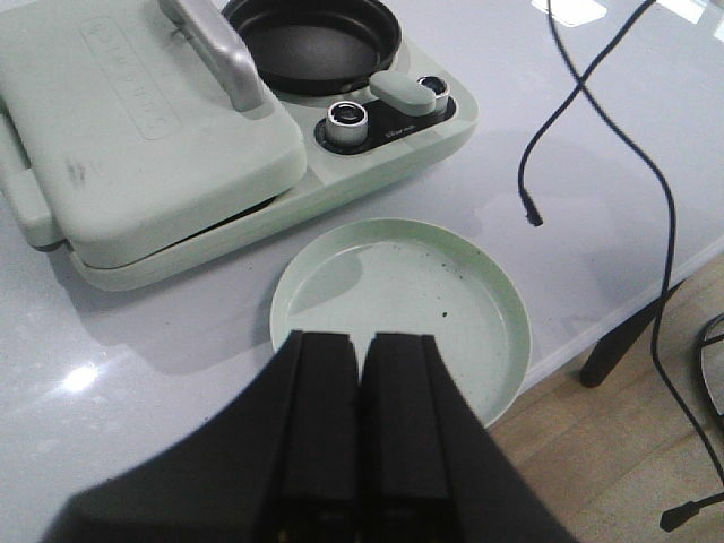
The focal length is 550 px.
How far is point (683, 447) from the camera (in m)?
1.22
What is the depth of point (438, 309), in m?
0.42
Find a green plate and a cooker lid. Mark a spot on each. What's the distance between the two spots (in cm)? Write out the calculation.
Green plate: at (498, 341), depth ≈ 40.7 cm
Cooker lid: at (134, 101), depth ≈ 38.4 cm
Gap in the image plane ≈ 30.7 cm
Depth gap = 40.7 − 38.4 = 2.3 cm
Total distance = √(gap in the image plane² + depth gap²) = √(30.7² + 2.3²) = 30.8 cm
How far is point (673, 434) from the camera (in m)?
1.23
